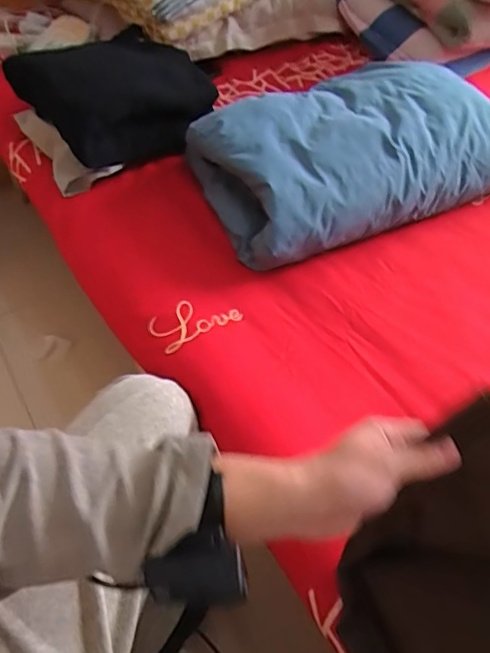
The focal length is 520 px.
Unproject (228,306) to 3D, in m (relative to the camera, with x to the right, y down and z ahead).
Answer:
(-0.024, -0.031, 0.748)

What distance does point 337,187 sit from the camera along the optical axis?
2.607ft

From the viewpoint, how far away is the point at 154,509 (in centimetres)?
38.4

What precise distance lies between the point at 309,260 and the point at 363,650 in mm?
501

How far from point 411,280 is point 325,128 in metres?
0.299

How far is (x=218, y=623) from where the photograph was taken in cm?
100.0

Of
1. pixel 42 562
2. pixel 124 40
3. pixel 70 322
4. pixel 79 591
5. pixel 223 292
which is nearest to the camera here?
pixel 42 562

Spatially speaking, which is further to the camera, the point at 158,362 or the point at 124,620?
the point at 158,362

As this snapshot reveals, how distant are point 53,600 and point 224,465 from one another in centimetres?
23.9

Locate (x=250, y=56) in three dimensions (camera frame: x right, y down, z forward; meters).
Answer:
(0.015, -0.722, 1.326)

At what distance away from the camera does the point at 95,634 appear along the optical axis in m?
0.512

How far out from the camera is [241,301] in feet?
2.478

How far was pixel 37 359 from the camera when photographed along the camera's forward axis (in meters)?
1.250

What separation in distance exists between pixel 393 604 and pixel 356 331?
0.345m

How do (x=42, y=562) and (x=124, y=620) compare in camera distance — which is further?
(x=124, y=620)

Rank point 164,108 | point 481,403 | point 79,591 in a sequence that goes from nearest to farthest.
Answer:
point 481,403, point 79,591, point 164,108

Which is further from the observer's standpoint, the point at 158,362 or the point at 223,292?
the point at 223,292

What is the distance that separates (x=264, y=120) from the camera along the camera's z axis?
87.1cm

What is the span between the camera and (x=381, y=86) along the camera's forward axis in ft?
3.287

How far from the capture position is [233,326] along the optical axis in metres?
0.726

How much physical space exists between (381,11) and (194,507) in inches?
58.46

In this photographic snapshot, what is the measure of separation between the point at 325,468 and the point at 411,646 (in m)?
0.178

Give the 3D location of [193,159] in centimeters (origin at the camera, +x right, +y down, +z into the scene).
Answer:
(-9.3, -29.8, 89.8)
